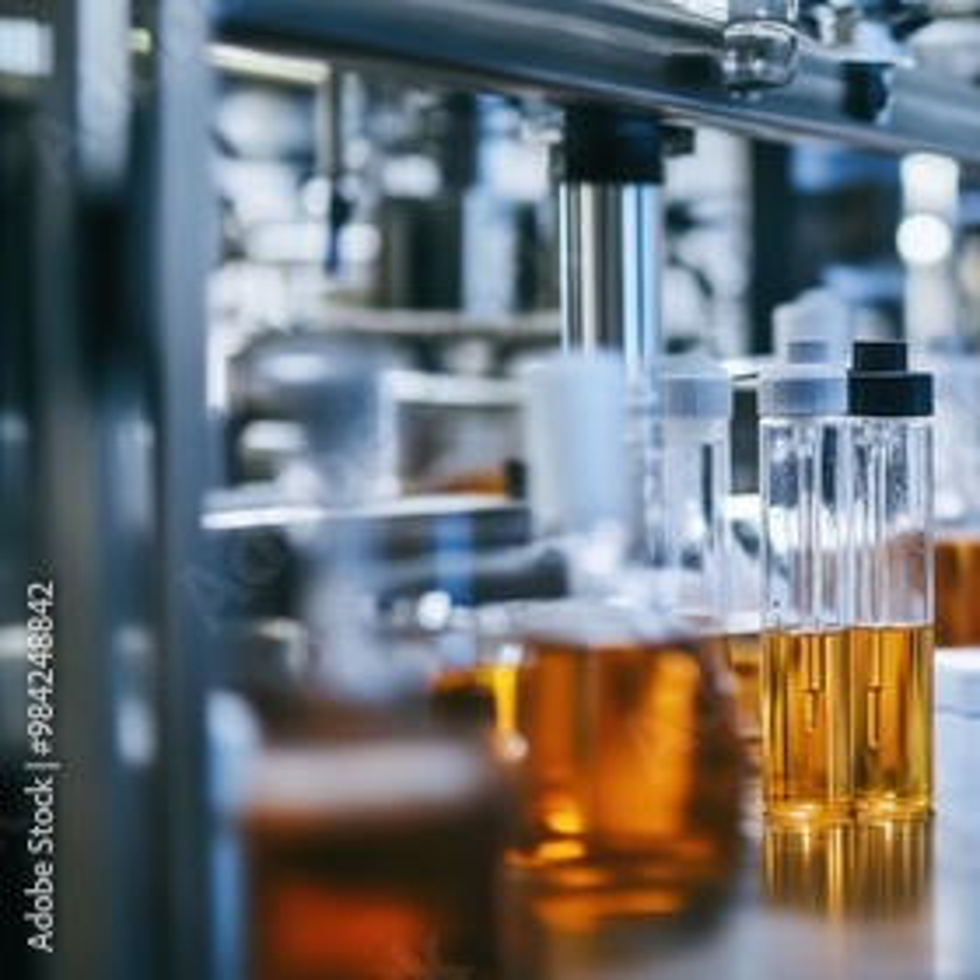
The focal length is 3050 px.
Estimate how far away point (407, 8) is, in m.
0.813
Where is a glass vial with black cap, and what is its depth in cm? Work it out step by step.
Location: (803, 586)
Opposite edges: (803, 337), (806, 820)
Size in pixels = sqrt((806 - 803)**2 + (820 - 337)**2) = 483 px
Real size ~ 13.8 cm
Depth = focal length * real size / size in pixels = 3050 * 13.8 / 483 = 87.1 cm
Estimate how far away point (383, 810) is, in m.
0.708
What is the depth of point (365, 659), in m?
0.725
